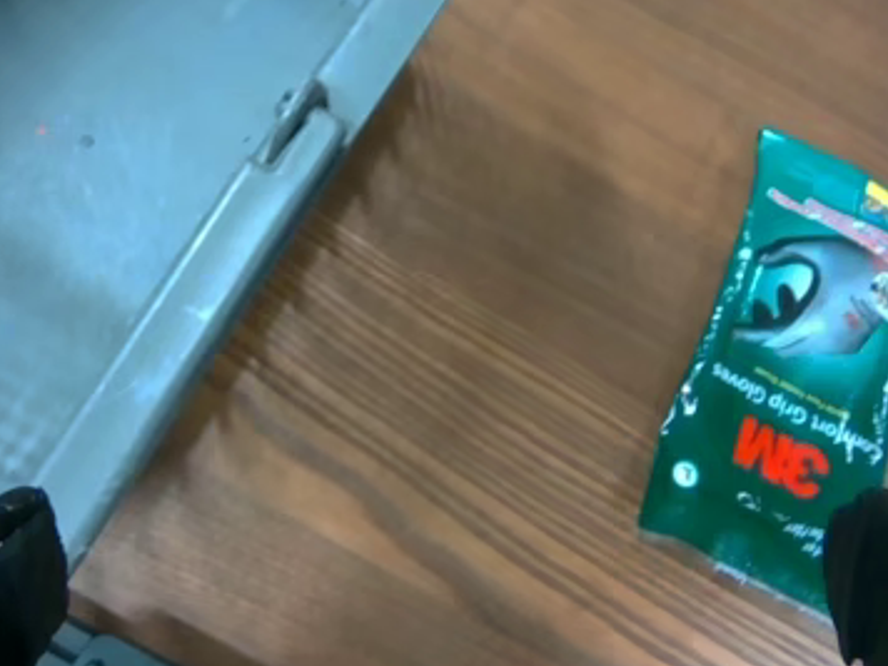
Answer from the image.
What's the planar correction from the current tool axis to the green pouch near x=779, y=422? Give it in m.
right: 0.189 m and down: 0.228 m
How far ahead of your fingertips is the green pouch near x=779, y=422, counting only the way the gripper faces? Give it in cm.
30.9 cm
